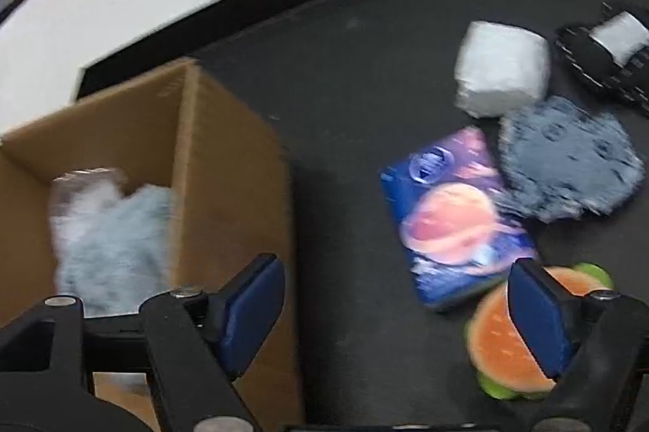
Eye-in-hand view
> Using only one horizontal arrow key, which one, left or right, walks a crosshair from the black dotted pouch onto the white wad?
Left
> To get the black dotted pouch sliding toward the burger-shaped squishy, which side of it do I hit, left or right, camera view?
Right
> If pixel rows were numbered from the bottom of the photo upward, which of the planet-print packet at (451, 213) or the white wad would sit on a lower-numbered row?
The planet-print packet
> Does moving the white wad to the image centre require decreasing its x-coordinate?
Yes
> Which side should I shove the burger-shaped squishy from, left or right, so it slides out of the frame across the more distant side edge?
Right
